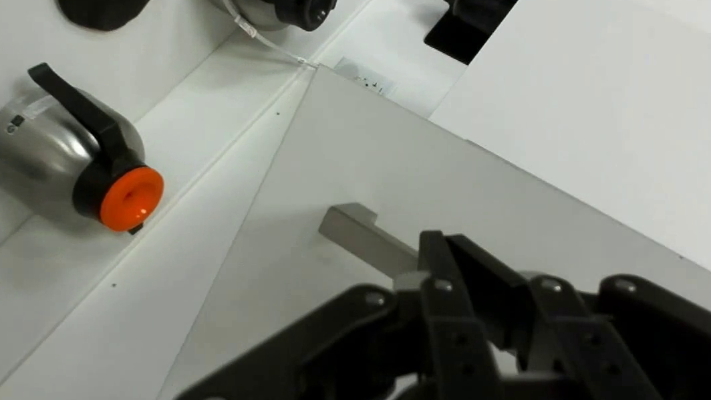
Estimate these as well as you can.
quick q: pixel x=596, y=362 under 0.04 metres from the cam? No
How far is pixel x=681, y=396 from where the picture was taken? I need it in m. 0.102 metres
How far is pixel x=613, y=99 from me, looking through this camera? I need it in m. 0.508 metres
Need depth of pixel x=172, y=63 from the camera. I need it in m. 0.842 metres
Please report the distance between the lens and pixel x=97, y=336. I need it in m. 0.679 metres
Tell me the distance from the viewpoint to pixel x=172, y=245. I need it in m. 0.746 metres
